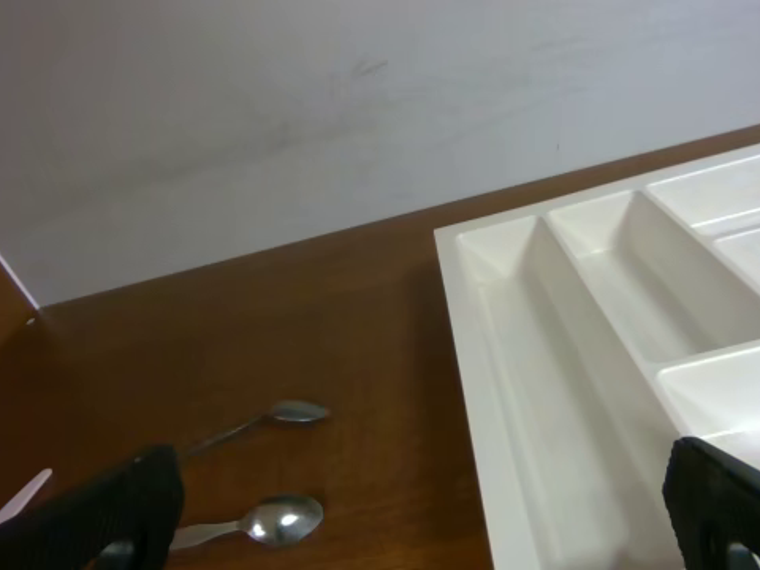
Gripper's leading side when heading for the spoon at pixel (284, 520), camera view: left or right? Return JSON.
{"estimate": "left"}
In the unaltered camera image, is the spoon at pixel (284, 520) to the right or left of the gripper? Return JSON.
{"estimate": "left"}
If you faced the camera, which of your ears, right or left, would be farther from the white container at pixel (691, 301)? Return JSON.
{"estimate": "right"}
